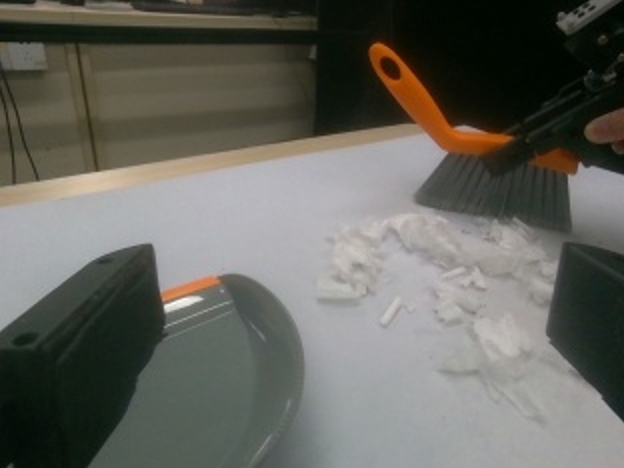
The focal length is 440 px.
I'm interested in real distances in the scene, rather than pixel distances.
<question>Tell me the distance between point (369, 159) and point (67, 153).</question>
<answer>approx 1.16 m</answer>
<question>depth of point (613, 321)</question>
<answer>Estimated at 0.08 m.</answer>
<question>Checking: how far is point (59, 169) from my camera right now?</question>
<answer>Somewhere near 1.33 m.</answer>
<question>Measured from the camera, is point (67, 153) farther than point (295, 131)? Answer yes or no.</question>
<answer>no</answer>
